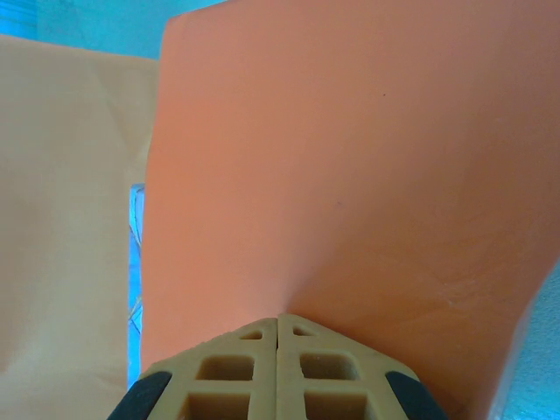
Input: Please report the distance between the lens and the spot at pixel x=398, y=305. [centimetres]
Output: approx. 7.9 centimetres
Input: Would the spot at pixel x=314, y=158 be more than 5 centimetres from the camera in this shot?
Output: yes
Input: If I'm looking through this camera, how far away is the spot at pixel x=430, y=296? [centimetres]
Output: approx. 7.5 centimetres
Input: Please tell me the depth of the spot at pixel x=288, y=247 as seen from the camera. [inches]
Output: approx. 3.9 inches
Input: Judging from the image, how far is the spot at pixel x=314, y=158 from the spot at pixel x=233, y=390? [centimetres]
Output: approx. 5.9 centimetres
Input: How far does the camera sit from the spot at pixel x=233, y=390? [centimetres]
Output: approx. 5.9 centimetres
